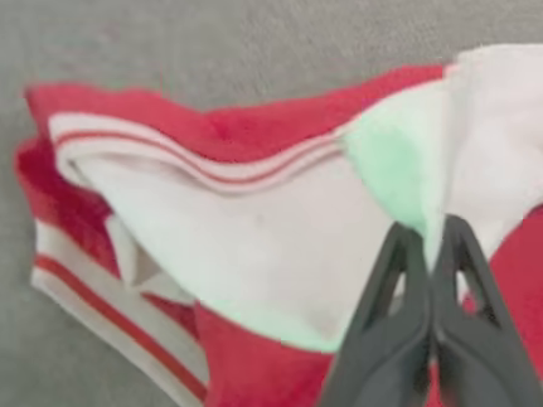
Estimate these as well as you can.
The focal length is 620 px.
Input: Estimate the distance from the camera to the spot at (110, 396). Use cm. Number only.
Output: 19.4
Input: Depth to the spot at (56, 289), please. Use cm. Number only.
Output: 20.2
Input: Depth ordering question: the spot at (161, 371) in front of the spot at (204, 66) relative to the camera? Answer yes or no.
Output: Yes.
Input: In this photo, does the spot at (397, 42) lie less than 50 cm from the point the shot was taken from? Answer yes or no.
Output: Yes.
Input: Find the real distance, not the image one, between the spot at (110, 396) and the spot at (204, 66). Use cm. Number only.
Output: 12.2
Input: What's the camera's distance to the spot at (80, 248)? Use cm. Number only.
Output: 20.7
